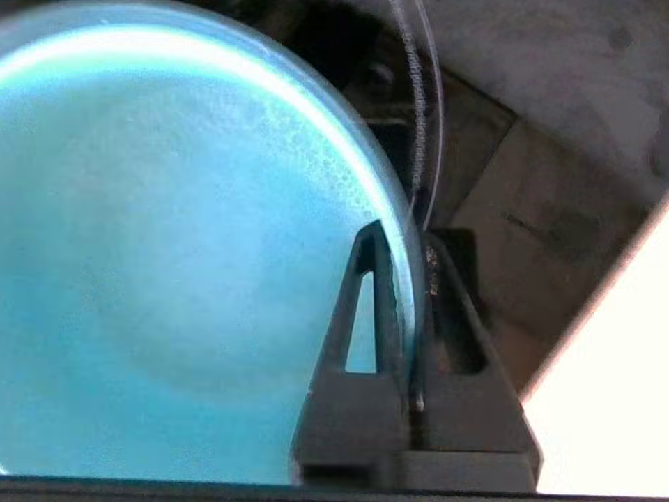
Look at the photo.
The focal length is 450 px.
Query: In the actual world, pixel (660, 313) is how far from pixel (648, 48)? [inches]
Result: Approximately 3.3 in
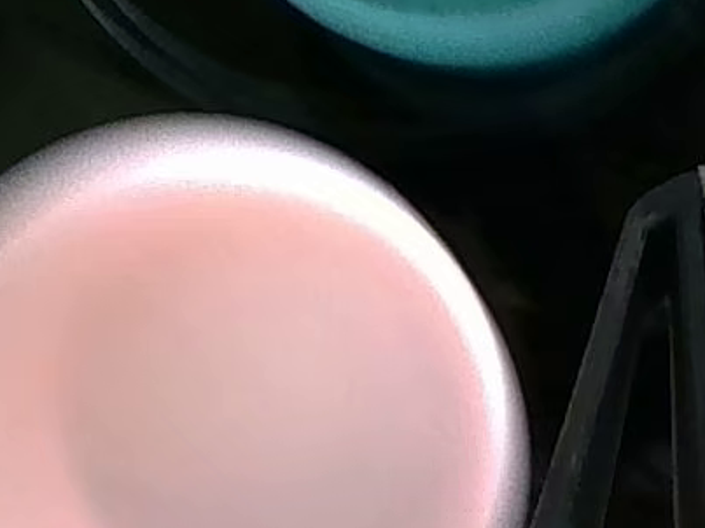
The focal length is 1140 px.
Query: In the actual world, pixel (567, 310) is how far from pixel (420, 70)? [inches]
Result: Approximately 2.6 in
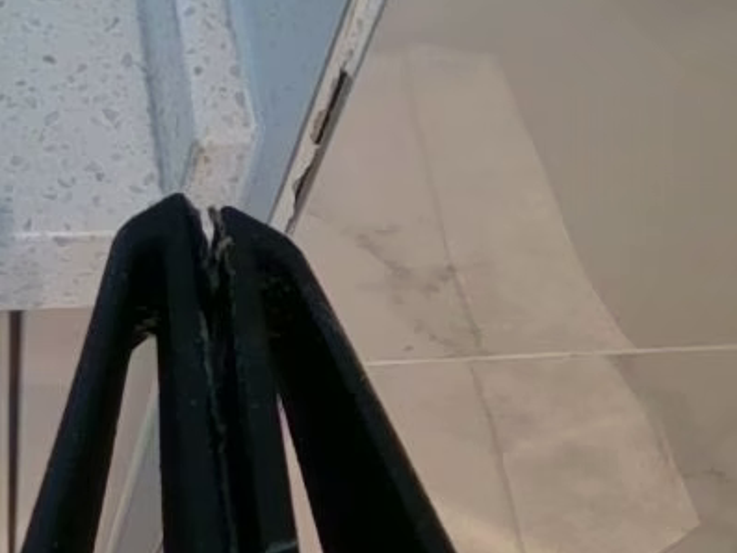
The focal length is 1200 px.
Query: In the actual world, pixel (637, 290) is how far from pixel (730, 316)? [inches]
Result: Approximately 1.4 in
